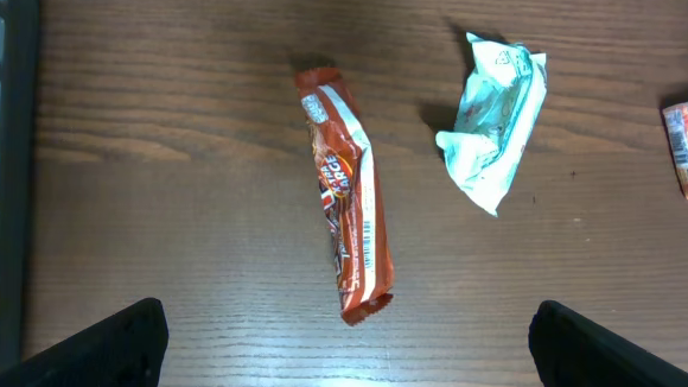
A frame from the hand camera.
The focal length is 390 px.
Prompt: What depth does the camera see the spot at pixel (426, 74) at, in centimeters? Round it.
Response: 29 centimeters.

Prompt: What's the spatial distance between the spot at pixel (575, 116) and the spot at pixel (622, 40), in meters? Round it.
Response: 0.08 meters.

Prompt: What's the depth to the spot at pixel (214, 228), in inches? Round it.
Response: 11 inches.

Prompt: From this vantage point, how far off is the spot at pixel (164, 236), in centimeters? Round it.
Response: 27 centimeters.

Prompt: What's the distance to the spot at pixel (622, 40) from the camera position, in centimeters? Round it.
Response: 30 centimeters.

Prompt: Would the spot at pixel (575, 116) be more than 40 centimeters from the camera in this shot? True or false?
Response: False.

